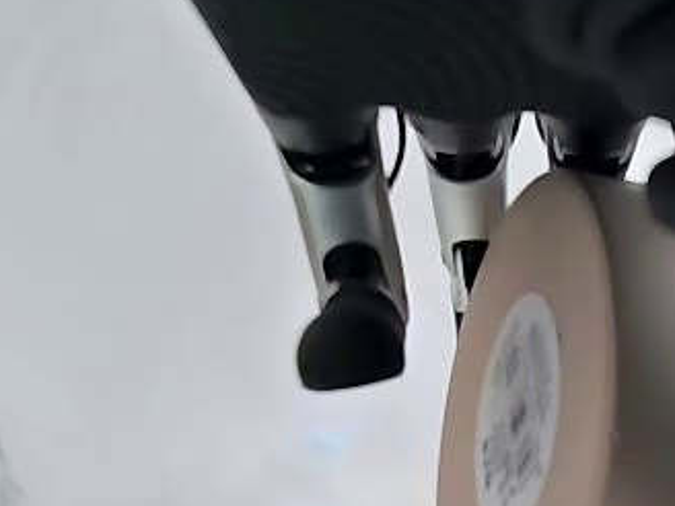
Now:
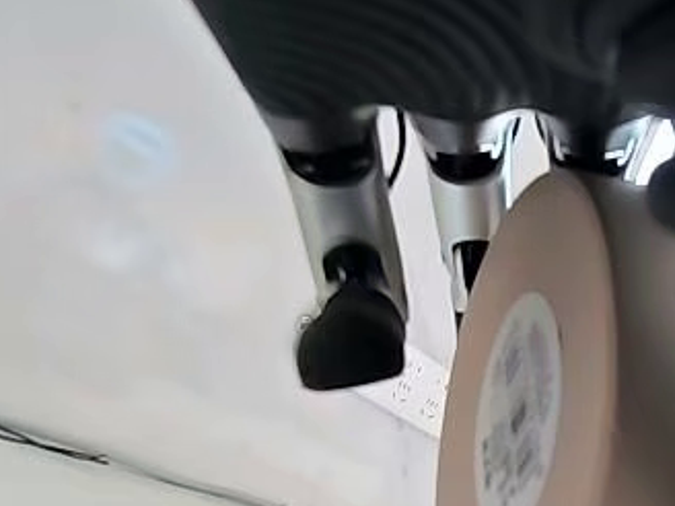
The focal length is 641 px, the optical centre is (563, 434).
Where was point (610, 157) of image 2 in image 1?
on the gripper
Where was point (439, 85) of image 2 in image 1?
on the gripper
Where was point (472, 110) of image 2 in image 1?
on the gripper
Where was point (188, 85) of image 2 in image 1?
[391, 401]
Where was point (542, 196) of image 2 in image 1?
on the gripper
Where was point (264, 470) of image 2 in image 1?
out of view
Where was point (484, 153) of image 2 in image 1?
on the gripper
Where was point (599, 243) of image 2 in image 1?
on the gripper
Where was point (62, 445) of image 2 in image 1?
out of view
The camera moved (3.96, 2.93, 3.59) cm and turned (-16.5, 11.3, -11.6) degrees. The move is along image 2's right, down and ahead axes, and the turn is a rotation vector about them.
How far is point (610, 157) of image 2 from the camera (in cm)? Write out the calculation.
Same point in image 1: it moves with the camera, so can't triangulate
Estimated depth ≈ 11.6 cm
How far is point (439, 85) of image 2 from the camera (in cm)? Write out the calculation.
Same point in image 1: it moves with the camera, so can't triangulate
Estimated depth ≈ 8.7 cm
